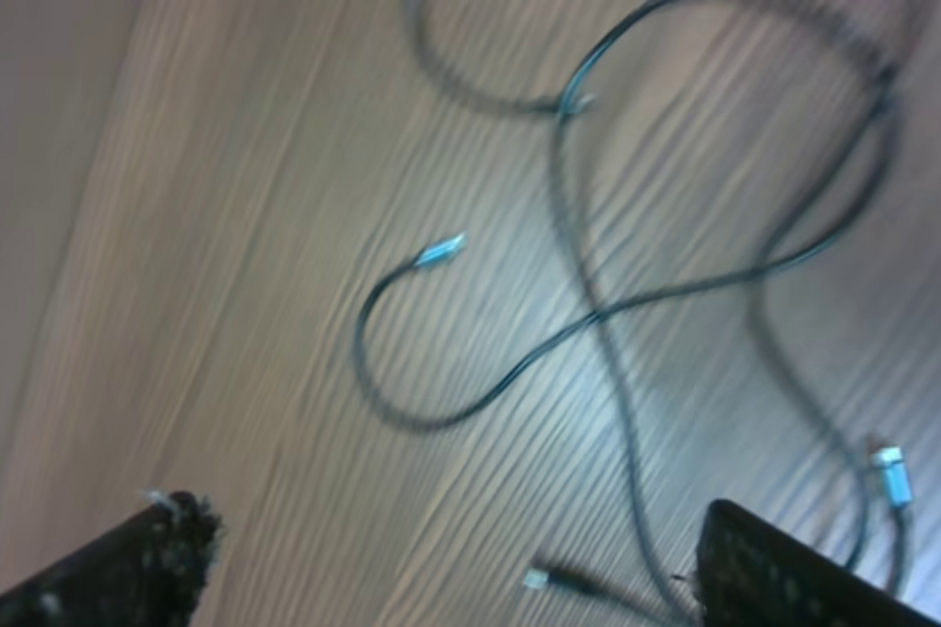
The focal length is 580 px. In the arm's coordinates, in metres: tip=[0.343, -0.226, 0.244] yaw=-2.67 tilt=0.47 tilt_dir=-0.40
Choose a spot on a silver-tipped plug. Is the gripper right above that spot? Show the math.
Silver-tipped plug: pixel (445, 248)
Where the gripper would land: (601, 347)
Gap right in the picture ≈ -0.097 m
Gap up in the picture ≈ 0.058 m
Picture right, in the arm's axes = (cos(yaw), sin(yaw)) = (cos(-2.67), sin(-2.67)) = (-0.891, -0.454)
Picture up, in the arm's axes = (-sin(yaw), cos(yaw)) = (0.454, -0.891)
Move = gap right × picture right + gap up × picture up = -0.097 × (-0.891, -0.454) + 0.058 × (0.454, -0.891) = (0.113, -0.008) m
Goal = tip + move = (0.343, -0.226) + (0.113, -0.008) = (0.456, -0.234) m
Distance to move = √(0.113² + (-0.008)²) = 0.113 m
Lined up (within 0.02 m)? 0.113 ≥ 0.02, so no
